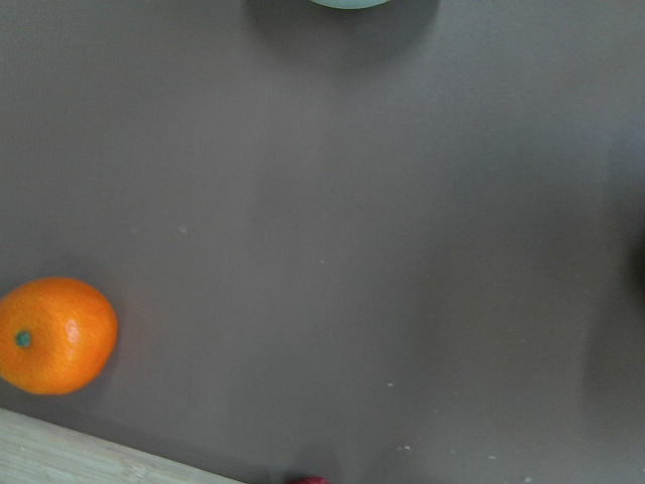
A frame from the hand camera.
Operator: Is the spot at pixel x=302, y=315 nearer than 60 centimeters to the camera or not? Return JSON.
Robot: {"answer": true}
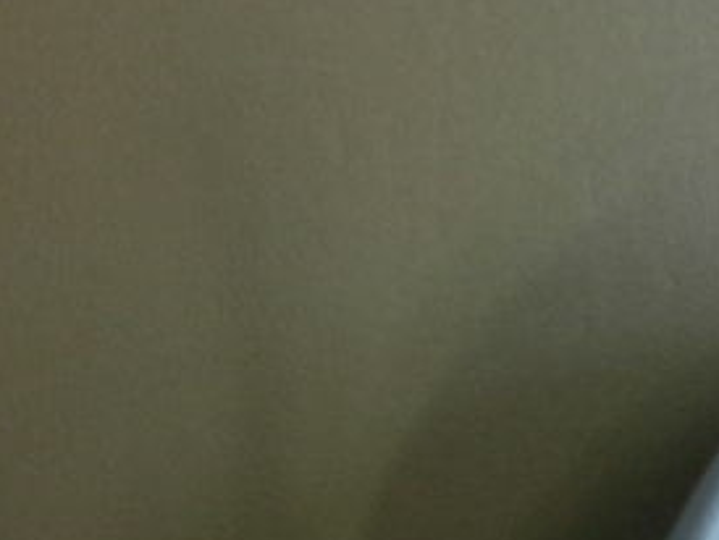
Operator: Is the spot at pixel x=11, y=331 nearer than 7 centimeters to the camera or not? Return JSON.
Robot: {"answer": false}
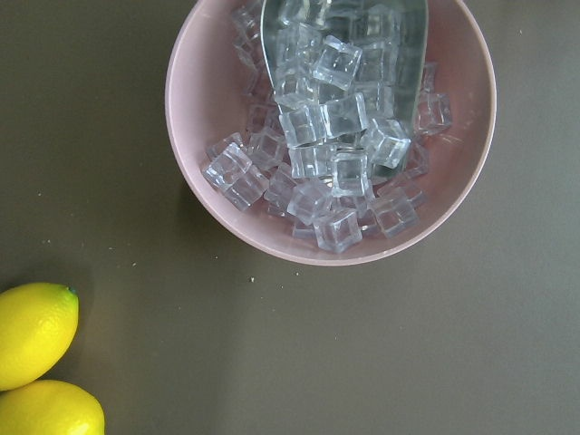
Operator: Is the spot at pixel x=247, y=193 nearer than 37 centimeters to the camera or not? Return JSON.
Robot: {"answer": true}
